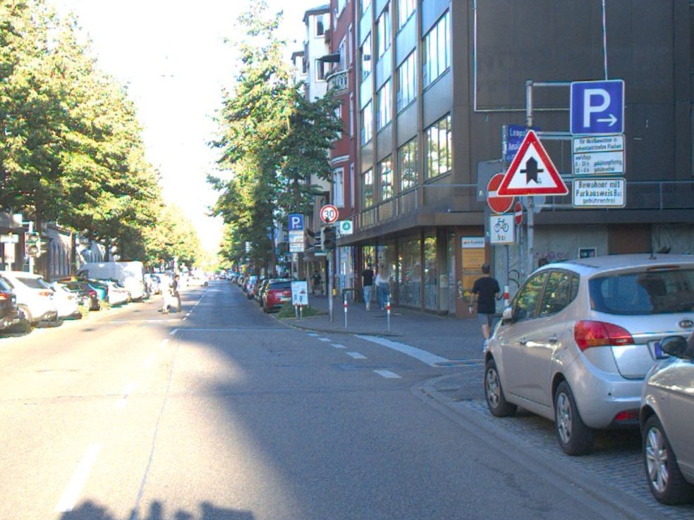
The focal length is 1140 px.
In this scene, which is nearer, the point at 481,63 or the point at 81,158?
the point at 481,63

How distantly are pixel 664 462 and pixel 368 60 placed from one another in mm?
49662

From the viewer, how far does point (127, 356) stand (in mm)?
21082

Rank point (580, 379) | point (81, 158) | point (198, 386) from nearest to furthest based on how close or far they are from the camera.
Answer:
point (580, 379) → point (198, 386) → point (81, 158)

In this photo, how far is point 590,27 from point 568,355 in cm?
2759

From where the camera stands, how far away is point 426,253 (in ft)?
136

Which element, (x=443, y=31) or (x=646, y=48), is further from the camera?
(x=443, y=31)

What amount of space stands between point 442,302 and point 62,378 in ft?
76.7

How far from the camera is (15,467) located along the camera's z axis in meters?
8.91

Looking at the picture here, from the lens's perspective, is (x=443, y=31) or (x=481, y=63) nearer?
(x=481, y=63)

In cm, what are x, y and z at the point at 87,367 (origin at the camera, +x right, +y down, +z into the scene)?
(-435, 172, 1875)

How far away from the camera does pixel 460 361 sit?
20183 mm

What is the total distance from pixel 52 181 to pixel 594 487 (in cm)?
4053

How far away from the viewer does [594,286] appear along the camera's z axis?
32.7 feet

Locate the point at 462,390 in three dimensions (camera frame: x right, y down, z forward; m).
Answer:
(1.47, 1.60, 14.79)

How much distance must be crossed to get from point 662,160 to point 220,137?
1801cm

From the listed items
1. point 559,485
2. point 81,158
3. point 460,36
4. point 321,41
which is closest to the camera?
point 559,485

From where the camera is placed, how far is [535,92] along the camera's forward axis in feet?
117

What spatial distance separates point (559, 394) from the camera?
1035cm

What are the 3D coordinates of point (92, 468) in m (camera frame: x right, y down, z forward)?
(-2.00, 1.56, 8.80)

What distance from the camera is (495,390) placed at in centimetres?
1322

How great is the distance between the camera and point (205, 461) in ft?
30.4

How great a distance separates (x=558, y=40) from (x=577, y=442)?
27.5 m
